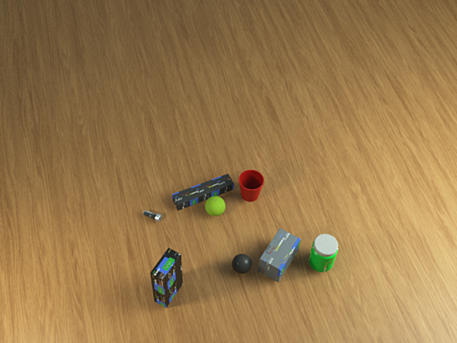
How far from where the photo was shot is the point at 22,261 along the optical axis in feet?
6.064

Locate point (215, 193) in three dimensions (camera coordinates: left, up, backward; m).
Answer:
(0.040, -0.067, -1.984)

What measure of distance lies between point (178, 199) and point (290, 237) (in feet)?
1.187

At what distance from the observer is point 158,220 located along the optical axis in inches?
75.70

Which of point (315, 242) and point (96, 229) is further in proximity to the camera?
point (96, 229)

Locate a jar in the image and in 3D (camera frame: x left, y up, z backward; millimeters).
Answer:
(323,253), at (-259, -223, -1772)

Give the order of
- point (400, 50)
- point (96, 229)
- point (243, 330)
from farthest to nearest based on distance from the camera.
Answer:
point (400, 50) → point (96, 229) → point (243, 330)

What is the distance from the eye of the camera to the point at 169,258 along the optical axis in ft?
5.496

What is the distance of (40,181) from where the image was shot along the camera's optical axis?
2.015 metres

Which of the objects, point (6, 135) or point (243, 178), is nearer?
point (243, 178)

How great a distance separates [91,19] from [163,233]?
3.278ft

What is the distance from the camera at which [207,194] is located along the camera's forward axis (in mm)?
1967

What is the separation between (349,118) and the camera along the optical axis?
2.208m

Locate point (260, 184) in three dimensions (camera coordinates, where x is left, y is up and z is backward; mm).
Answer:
(-97, -40, -1977)

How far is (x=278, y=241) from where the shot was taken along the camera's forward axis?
182.4 centimetres

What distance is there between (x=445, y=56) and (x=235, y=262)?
3.918 feet

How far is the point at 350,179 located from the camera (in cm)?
205.3

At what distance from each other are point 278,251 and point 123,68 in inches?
36.92
